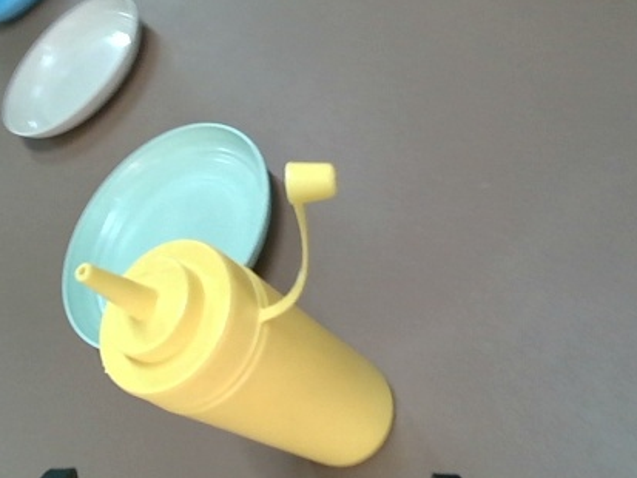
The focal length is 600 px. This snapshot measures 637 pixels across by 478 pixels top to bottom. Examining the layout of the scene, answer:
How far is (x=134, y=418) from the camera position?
1.351 ft

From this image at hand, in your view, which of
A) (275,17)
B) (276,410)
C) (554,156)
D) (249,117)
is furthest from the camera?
(275,17)

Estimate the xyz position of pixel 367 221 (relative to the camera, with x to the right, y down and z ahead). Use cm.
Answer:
(3.2, -1.1, 40.0)

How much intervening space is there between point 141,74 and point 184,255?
46.8 centimetres

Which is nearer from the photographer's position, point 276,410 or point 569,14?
point 276,410

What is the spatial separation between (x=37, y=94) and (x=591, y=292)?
634 millimetres

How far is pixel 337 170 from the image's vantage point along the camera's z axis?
1.430 ft

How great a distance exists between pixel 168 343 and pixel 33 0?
83.5 cm

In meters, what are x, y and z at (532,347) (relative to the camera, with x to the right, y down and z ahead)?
(0.111, 0.057, 0.311)

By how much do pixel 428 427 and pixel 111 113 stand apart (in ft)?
1.545

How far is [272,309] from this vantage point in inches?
8.55

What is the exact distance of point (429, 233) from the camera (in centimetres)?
37.3

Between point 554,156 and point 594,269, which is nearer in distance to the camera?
point 594,269

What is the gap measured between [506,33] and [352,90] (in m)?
0.117

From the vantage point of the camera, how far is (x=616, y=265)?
0.312 m

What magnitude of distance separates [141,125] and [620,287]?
0.450 metres

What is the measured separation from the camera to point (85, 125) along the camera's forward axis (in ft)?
2.076

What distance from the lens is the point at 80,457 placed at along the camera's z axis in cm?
41.7

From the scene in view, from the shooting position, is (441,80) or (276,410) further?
(441,80)

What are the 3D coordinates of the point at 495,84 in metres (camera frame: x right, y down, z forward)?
(0.118, -0.103, 0.406)

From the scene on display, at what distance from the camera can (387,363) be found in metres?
0.344

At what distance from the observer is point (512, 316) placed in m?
0.324

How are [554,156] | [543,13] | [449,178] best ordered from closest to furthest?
1. [554,156]
2. [449,178]
3. [543,13]
